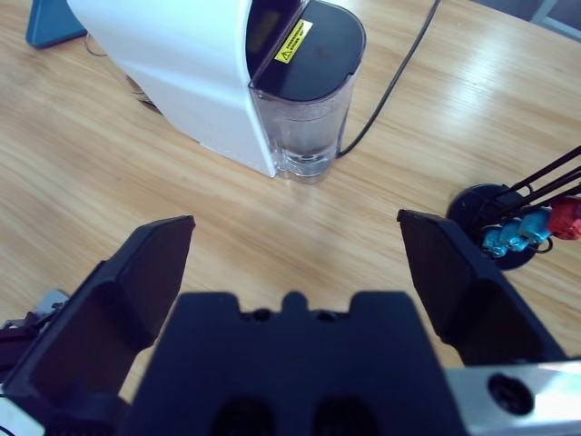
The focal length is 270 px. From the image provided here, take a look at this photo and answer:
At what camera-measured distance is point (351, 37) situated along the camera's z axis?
0.218 meters

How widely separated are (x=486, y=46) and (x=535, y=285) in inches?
14.04

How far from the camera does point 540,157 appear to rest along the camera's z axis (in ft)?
1.167

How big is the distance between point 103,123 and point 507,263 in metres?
0.600

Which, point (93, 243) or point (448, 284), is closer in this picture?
point (448, 284)

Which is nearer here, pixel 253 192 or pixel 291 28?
pixel 291 28

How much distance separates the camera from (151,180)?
389 millimetres

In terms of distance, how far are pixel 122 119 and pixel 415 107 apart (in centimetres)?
44.4

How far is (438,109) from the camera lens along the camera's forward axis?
0.383m

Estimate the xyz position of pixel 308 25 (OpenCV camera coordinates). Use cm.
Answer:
(0.9, -17.1, 22.4)

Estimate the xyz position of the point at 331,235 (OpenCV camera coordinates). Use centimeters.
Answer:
(4.5, 0.7, 35.2)

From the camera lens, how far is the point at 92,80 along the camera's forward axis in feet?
1.450

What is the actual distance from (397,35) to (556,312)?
0.441m

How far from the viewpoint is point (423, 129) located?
37.8 centimetres

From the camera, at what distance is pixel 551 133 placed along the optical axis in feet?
1.191

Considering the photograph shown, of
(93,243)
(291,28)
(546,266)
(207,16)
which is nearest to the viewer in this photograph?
(207,16)

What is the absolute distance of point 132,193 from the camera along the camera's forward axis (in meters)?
0.385

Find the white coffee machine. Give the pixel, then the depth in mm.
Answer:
(172, 64), 237 mm
